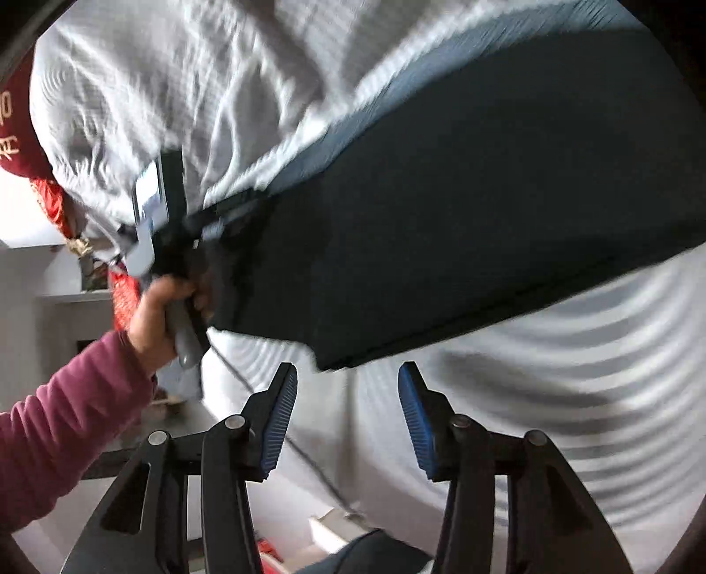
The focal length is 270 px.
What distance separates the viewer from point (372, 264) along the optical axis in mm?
181

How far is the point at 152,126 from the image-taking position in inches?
9.77

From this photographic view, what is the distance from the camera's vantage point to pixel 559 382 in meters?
0.104

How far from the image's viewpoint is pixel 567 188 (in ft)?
0.292

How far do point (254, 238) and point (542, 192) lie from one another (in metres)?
0.272

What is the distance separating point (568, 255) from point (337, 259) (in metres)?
0.157

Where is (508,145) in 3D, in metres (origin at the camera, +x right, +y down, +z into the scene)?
(0.081, -0.081, 0.105)

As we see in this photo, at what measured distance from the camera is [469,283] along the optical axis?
13.7cm

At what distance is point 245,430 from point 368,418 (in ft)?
0.492

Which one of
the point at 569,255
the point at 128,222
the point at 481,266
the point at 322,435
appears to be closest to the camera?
the point at 569,255

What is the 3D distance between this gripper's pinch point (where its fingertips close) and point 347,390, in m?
0.102

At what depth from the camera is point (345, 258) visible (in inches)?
7.76

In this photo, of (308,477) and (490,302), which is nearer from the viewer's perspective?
(490,302)

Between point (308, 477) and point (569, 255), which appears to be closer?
point (569, 255)

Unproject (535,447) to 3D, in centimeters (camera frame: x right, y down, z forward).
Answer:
(5.7, 4.5, 6.1)

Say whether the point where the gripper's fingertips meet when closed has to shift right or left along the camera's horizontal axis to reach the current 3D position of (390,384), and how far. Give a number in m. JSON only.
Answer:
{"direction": "right", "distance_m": 0.027}

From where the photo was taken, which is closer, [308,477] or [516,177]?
[516,177]

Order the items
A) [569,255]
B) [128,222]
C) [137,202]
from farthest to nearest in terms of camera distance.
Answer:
1. [128,222]
2. [137,202]
3. [569,255]

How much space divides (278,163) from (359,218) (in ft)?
0.641

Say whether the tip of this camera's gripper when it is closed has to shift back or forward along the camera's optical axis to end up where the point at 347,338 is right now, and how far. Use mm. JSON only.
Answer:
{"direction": "forward", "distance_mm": 73}

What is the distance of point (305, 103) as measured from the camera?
0.257m

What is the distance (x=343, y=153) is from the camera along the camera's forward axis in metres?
0.194

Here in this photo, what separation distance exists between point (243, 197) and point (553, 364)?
24.3cm

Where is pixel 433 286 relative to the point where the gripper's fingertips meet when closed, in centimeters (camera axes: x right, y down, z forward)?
(4.6, -4.6, 2.3)

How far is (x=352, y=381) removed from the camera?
0.219m

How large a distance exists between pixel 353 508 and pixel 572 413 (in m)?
0.230

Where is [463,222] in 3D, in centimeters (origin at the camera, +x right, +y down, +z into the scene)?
(6.0, -4.3, 13.2)
